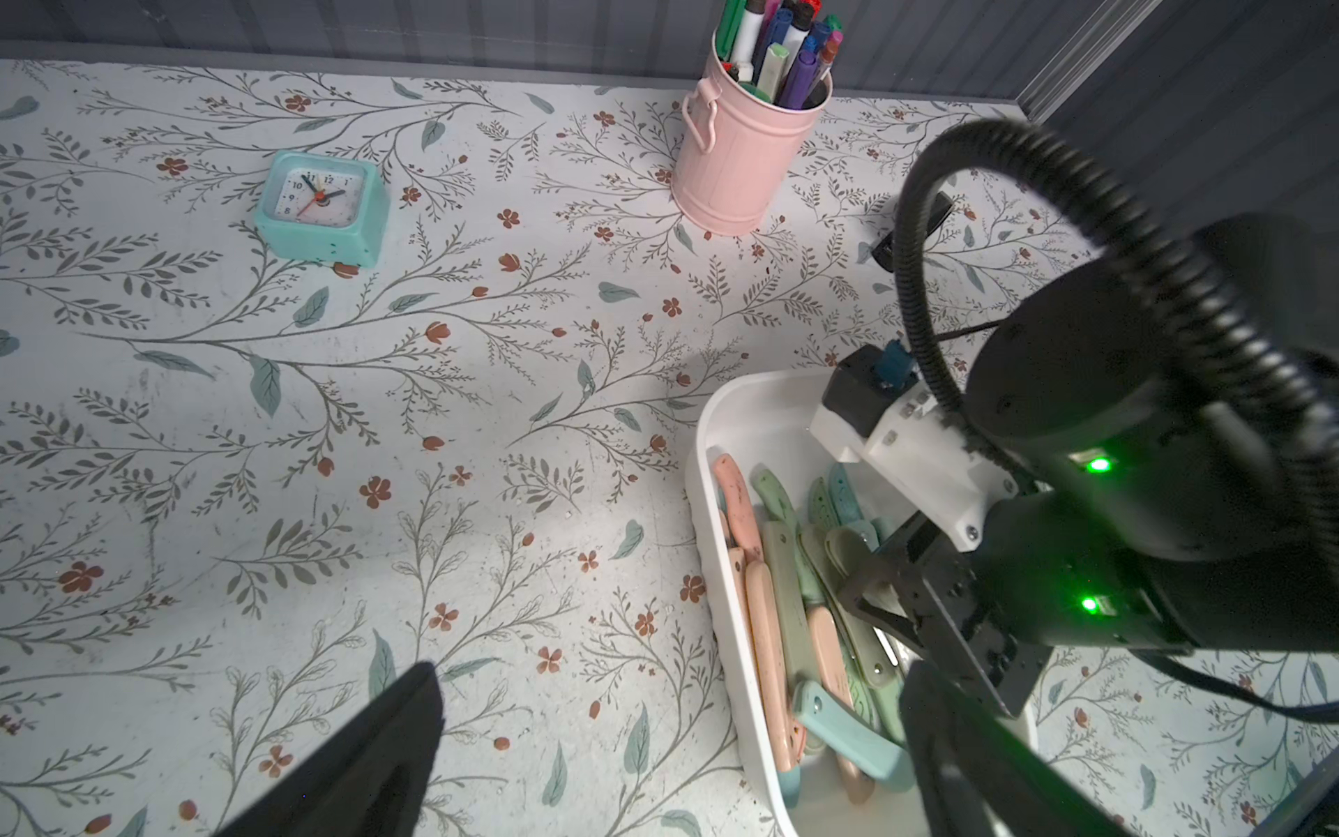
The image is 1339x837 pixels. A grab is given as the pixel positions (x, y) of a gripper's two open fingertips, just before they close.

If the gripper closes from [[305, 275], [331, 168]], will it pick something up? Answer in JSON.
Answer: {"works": true}

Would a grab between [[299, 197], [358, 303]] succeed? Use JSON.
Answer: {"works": false, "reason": "finger_hits_object"}

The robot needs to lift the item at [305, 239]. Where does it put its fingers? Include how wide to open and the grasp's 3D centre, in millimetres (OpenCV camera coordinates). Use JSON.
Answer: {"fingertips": [[250, 230], [398, 251]], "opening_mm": 86, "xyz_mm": [-229, -111, 312]}

